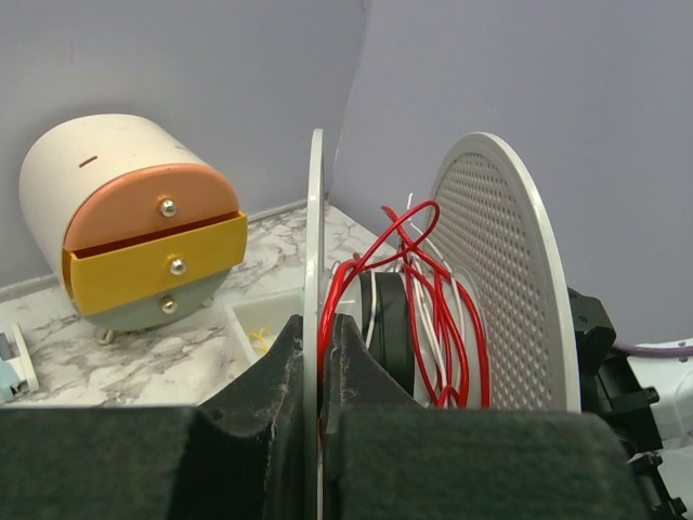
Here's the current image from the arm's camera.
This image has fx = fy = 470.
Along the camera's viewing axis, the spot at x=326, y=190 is one hundred eleven centimetres out.
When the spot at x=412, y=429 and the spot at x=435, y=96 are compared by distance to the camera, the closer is the spot at x=412, y=429.
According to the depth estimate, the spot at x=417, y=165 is ninety-two centimetres from the camera.
